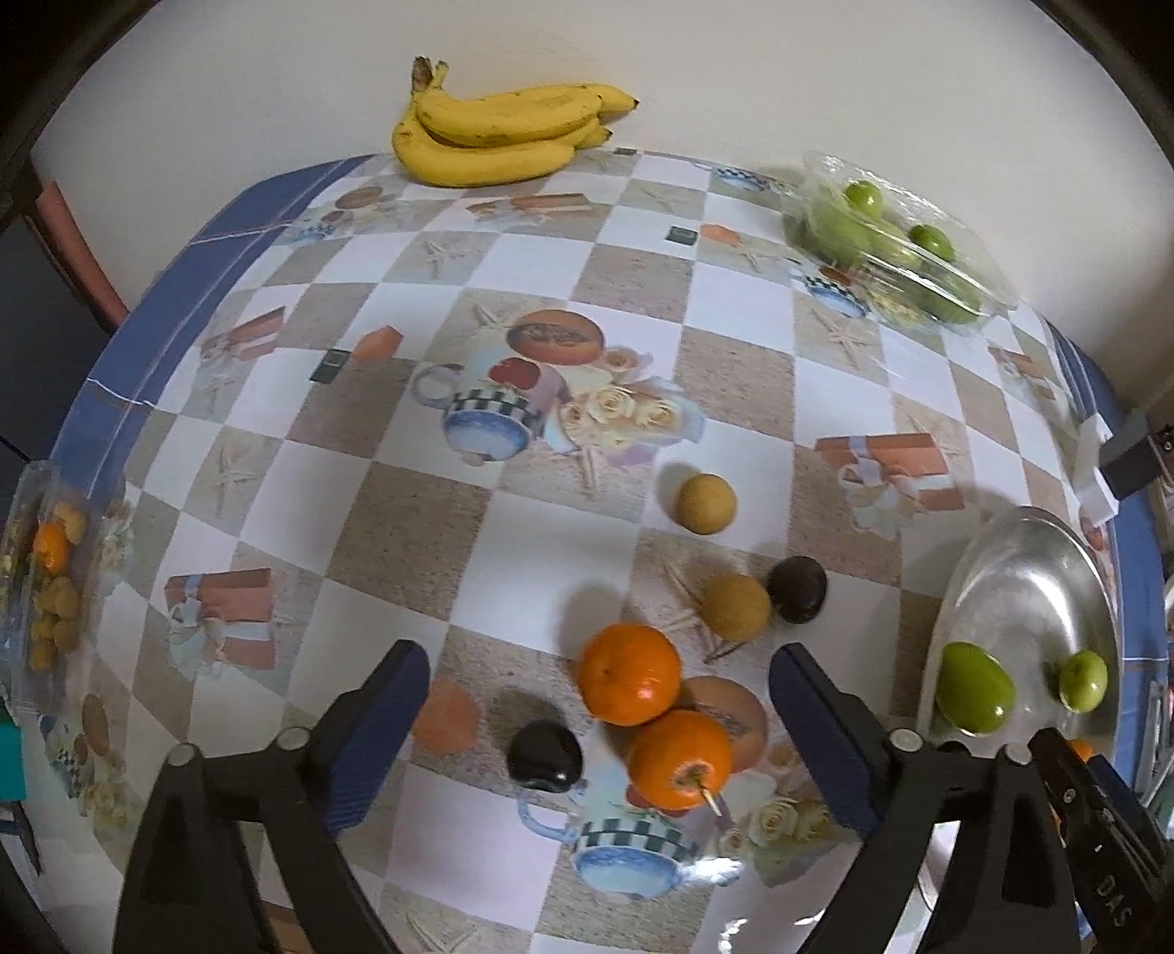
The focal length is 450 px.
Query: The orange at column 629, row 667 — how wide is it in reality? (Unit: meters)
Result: I'd put it at 0.035 m.
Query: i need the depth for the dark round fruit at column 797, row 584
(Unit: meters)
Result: About 0.166 m.
